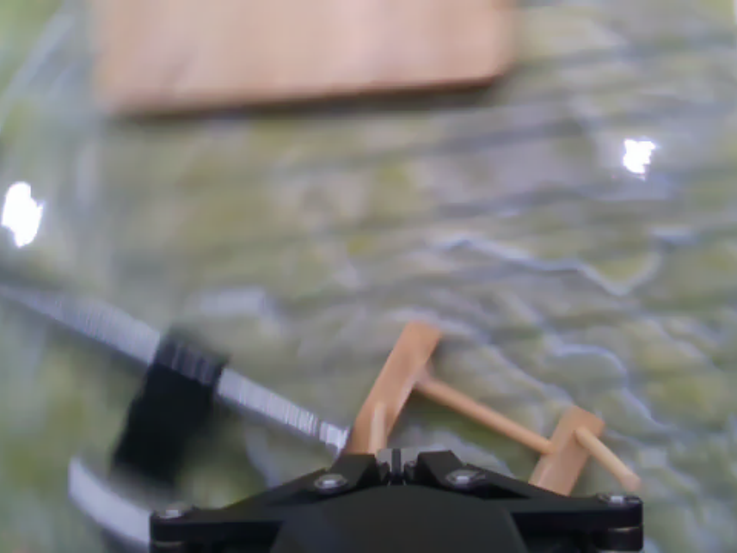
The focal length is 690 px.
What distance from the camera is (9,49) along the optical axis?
17.07 inches

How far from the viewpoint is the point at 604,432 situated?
42.0cm

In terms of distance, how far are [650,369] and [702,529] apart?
103mm

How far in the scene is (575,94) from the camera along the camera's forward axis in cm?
41.5

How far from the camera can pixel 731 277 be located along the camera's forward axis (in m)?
0.413

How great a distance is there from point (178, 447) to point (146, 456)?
0.76 inches

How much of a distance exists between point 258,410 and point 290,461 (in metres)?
0.041

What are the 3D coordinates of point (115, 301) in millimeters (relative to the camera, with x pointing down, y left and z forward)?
(15, 154, 435)

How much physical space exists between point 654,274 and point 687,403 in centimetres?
8.1

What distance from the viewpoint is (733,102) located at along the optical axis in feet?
1.346

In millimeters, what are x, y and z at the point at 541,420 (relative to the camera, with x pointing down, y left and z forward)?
(88, -106, 422)

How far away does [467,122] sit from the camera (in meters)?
0.420

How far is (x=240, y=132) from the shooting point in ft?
1.403

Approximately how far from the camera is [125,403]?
1.434 feet

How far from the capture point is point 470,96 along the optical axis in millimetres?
419

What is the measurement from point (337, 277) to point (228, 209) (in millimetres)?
78

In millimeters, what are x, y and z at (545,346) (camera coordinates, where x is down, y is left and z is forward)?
(43, -109, 421)

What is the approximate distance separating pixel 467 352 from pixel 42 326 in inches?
10.23
